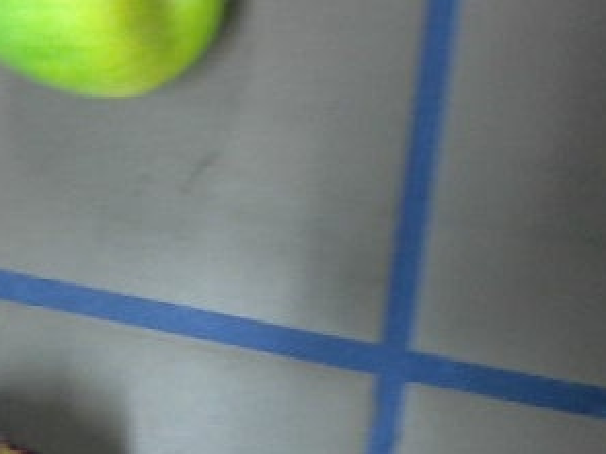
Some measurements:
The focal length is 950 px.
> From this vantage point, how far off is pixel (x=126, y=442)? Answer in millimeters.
317 mm
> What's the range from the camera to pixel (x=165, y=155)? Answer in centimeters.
31 cm
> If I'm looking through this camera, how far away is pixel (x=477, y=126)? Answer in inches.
12 in
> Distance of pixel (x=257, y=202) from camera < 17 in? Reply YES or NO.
YES
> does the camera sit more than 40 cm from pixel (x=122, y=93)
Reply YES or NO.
NO
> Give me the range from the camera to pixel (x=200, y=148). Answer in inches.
12 in
